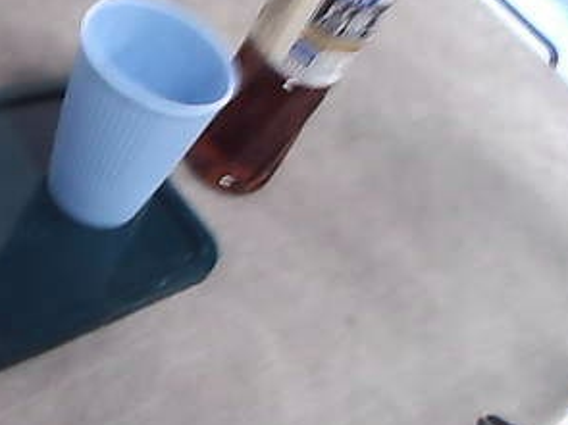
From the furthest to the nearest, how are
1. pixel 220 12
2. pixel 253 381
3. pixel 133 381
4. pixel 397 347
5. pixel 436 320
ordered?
1. pixel 220 12
2. pixel 436 320
3. pixel 397 347
4. pixel 253 381
5. pixel 133 381

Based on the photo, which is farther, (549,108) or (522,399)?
(549,108)

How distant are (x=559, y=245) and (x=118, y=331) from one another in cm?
42.8

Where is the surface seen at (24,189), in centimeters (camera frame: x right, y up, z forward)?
(-14.8, 1.3, 48.7)

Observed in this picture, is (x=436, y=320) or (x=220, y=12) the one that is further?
(x=220, y=12)

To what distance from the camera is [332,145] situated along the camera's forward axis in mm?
682

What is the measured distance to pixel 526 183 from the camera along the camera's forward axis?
0.791m

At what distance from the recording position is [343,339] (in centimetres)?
54.7

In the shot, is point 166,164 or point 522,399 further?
point 522,399

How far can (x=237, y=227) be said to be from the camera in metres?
0.564

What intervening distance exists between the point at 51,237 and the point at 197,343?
101 millimetres

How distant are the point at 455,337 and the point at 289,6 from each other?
0.254 metres

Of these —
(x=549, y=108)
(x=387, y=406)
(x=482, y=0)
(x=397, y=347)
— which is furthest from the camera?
(x=482, y=0)

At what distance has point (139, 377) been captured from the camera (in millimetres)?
450

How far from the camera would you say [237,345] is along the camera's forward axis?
19.61 inches

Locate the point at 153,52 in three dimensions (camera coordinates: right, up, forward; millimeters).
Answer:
(-73, 89, 483)

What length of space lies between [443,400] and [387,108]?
289mm

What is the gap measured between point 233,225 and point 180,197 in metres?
0.044

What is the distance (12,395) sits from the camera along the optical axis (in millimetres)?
405

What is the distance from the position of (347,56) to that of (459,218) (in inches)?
9.34

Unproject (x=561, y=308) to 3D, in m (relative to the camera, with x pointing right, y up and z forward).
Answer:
(0.211, -0.074, 0.689)

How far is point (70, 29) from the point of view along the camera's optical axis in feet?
2.016

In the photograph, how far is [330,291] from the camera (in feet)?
1.872
